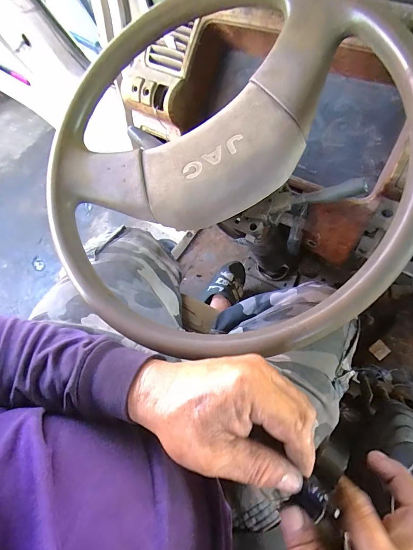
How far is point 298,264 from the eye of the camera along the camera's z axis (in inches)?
38.43

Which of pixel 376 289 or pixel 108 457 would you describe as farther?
pixel 376 289

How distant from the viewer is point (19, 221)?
1.870m

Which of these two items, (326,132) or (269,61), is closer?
(269,61)

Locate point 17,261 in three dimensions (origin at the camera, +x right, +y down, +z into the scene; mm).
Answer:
(-1061, -75, 1800)

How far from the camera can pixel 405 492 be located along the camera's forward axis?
0.752ft

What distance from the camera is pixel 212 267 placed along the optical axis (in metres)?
1.069

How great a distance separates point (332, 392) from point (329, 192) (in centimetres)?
26.3

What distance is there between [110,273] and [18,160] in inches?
76.31

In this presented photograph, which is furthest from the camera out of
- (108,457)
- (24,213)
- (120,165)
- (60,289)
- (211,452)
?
(24,213)

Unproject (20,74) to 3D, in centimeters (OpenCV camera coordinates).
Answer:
(-57.1, -62.1, 97.7)

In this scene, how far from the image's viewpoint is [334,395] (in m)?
0.418

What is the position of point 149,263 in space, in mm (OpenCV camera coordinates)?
(-103, -23, 580)

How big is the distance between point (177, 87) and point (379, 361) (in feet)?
2.687

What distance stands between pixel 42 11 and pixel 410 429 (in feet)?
3.750

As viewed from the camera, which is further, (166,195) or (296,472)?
(166,195)

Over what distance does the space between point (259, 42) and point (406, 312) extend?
75.9 centimetres

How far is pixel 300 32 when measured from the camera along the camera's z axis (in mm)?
346

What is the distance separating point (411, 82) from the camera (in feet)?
0.935

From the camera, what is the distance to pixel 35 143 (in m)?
2.008

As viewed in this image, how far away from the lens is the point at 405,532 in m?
0.215

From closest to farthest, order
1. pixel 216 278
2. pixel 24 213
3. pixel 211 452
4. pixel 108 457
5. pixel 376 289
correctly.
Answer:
pixel 211 452
pixel 108 457
pixel 376 289
pixel 216 278
pixel 24 213

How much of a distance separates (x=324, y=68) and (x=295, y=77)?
31mm
